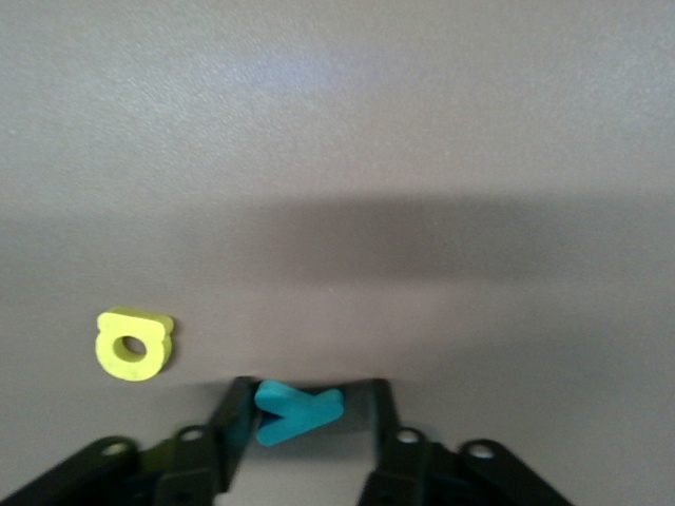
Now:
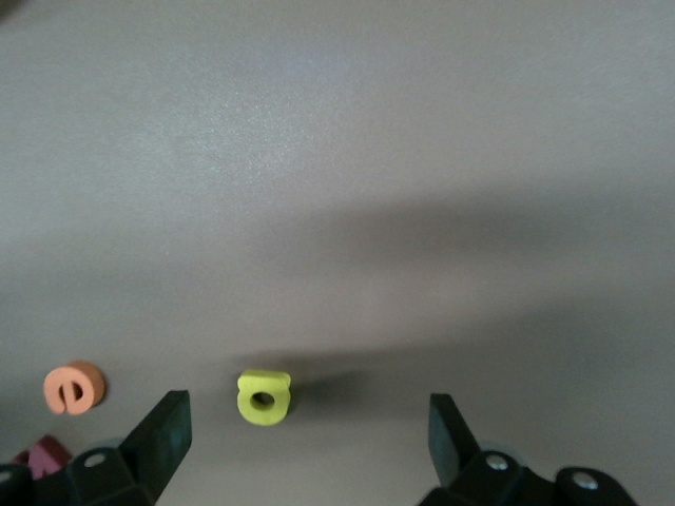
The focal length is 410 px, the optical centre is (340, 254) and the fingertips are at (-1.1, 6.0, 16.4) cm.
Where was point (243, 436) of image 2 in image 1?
[97, 390]
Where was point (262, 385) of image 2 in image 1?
[131, 326]
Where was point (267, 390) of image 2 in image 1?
[137, 334]
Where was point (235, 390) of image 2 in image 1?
[98, 331]
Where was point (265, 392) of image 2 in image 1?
[135, 336]
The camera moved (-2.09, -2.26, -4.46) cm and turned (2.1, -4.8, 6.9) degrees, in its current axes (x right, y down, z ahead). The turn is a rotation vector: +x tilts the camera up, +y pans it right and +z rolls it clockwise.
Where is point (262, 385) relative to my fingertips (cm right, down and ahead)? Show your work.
Match in image 1: (131, 326)
Lens distortion: small
With the camera's turn undone = (131, 326) rotated by (-2.1, 4.8, -6.9) degrees = (182, 361)
Disparity in x = 182 − 262 = -80 px
Pixels from centre = 182 − 340 = -158 px
Depth = (focal length × move right − pixels from centre × move ahead) ÷ disparity = (410 × (-2.09) − (-158) × (-4.46)) ÷ (-80) = (-856.9 − 704.68) ÷ (-80) = -1561.58 ÷ (-80) = 19.5 cm
Right of the camera = (x − centre x) × depth ÷ focal length = (262 − 340) × 19.5 ÷ 410 = -3.7 cm
Down from the camera = (y − centre y) × depth ÷ focal length = (385 − 254) × 19.5 ÷ 410 = 6.2 cm
From the fingertips = (right, down, depth) − fingertips = (-3.7, 6.2, 19.5) − (-1.1, 6.0, 16.4) = (-2.6, 0.2, 3.1) cm
If I closed now, would that point be between the fingertips? no
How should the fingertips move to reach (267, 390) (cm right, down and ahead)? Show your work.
Match in image 1: (137, 334)
Lens distortion: small
With the camera's turn undone = (137, 334) rotated by (-2.1, 4.8, -6.9) degrees = (188, 368)
Disparity in x = 188 − 267 = -79 px
Pixels from centre = 188 − 340 = -152 px
Depth = (focal length × move right − pixels from centre × move ahead) ÷ disparity = (410 × (-2.09) − (-152) × (-4.46)) ÷ (-79) = (-856.9 − 677.92) ÷ (-79) = -1534.82 ÷ (-79) = 19.4 cm
Right of the camera = (x − centre x) × depth ÷ focal length = (267 − 340) × 19.4 ÷ 410 = -3.5 cm
Down from the camera = (y − centre y) × depth ÷ focal length = (390 − 254) × 19.4 ÷ 410 = 6.4 cm
From the fingertips = (right, down, depth) − fingertips = (-3.5, 6.4, 19.4) − (-1.1, 6.0, 16.4) = (-2.4, 0.4, 3.0) cm
If I closed now, would that point be between the fingertips? no
